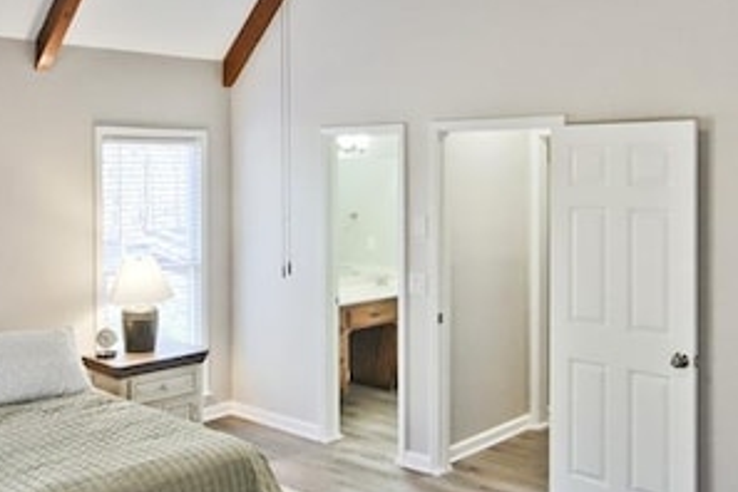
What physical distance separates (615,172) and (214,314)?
3.15 m

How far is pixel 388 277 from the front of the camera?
6912 millimetres

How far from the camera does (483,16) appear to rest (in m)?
4.80

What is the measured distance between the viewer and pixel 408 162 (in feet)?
17.1

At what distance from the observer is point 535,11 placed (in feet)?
15.0

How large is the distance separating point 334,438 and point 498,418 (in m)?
1.12

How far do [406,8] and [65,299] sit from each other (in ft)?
9.20

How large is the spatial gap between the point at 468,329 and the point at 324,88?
1833mm

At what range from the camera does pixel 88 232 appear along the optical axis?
17.6 ft

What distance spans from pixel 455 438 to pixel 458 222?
137cm

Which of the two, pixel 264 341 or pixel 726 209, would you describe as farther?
pixel 264 341

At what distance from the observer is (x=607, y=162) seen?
4.31 m

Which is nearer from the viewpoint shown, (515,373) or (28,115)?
(28,115)

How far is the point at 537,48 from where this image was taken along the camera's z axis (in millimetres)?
4591

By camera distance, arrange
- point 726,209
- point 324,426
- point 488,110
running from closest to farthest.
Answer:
point 726,209
point 488,110
point 324,426

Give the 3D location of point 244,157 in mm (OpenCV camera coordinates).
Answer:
(-916, -650, 6110)

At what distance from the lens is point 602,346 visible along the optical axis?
174 inches

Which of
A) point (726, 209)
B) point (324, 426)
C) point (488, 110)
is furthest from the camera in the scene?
point (324, 426)

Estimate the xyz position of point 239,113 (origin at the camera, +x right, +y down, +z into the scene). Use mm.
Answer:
(-958, -984, 6130)

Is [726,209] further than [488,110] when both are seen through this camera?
No

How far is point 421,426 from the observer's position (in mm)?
5309

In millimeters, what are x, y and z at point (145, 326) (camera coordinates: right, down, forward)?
(-1396, 498, 5201)

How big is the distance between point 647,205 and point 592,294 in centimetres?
55
